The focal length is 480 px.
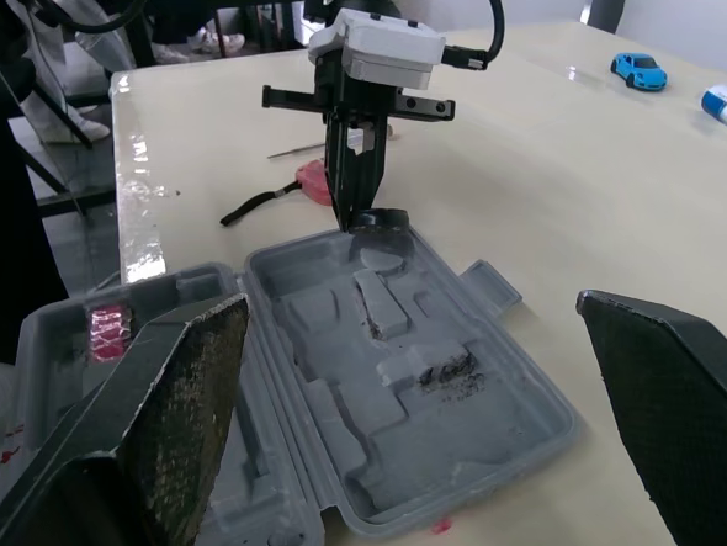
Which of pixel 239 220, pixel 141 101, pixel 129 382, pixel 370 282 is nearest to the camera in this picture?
pixel 129 382

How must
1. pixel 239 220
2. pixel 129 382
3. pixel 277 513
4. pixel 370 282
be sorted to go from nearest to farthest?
pixel 129 382 → pixel 277 513 → pixel 370 282 → pixel 239 220

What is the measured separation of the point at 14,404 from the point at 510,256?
0.308 meters

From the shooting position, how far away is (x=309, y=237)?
1.079 ft

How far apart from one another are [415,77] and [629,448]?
20.2 cm

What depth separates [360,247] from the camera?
330mm

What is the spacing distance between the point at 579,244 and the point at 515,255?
52 mm

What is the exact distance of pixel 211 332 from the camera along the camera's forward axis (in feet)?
0.263

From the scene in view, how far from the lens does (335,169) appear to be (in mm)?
302

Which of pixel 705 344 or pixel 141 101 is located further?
pixel 141 101

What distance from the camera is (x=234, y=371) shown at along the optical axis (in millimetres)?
91

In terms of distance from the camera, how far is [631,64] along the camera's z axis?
59.4 centimetres

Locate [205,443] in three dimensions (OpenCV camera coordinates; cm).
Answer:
(-2.4, 2.6, 7.4)

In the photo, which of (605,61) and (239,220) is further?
(605,61)

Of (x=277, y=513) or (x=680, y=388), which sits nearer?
(x=680, y=388)

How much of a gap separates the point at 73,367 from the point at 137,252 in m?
0.116

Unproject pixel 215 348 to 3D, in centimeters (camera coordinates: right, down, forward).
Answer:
(-2.5, 1.3, 8.1)

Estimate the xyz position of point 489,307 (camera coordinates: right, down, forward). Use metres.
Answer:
(0.073, 0.020, 0.280)

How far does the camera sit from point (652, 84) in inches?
22.67

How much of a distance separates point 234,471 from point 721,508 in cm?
19.3

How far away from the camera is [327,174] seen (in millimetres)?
314

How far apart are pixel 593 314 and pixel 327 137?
24.2cm

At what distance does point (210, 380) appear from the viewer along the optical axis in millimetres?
78
